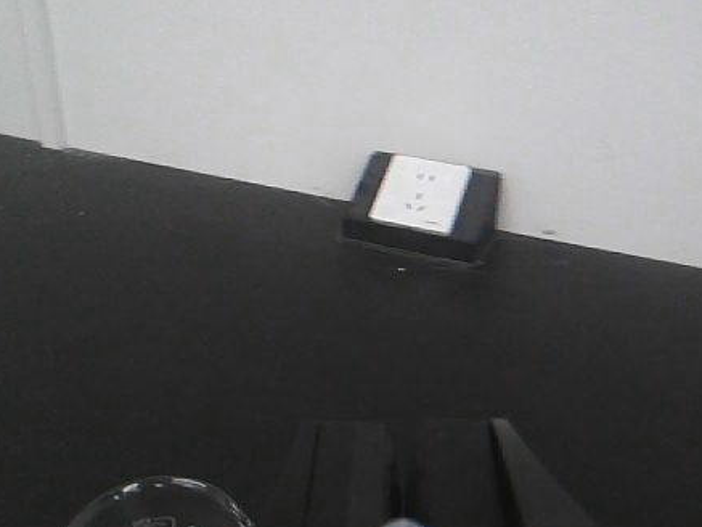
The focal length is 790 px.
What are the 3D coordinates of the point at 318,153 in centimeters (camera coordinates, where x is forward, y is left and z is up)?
(89.5, 3.5, 12.4)

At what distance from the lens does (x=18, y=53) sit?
99.3 centimetres

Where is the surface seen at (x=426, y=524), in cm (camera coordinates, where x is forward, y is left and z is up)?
(9.3, -0.9, -3.1)

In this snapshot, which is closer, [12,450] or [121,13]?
[12,450]

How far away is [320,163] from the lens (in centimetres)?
90.1

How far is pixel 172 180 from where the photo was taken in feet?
3.097

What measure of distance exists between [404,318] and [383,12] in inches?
12.54

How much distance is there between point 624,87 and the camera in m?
0.736

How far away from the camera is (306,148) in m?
0.899

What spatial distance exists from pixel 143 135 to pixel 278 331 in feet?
1.380

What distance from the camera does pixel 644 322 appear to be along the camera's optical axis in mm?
688

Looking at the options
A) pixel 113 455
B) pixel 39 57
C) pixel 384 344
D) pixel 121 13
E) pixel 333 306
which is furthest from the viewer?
pixel 39 57

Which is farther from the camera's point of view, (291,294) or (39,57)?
(39,57)

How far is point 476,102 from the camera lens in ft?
2.617

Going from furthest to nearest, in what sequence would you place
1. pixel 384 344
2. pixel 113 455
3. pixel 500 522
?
pixel 384 344 → pixel 113 455 → pixel 500 522

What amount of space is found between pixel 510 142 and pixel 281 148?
0.867ft

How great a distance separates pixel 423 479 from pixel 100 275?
27.02 inches

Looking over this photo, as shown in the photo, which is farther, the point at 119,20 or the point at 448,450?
the point at 119,20

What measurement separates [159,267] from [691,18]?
53.4 centimetres

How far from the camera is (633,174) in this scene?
0.770 meters

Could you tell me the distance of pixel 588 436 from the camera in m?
0.553

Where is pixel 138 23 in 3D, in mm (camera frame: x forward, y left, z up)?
(909, 235, 269)

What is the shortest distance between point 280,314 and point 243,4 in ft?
1.175
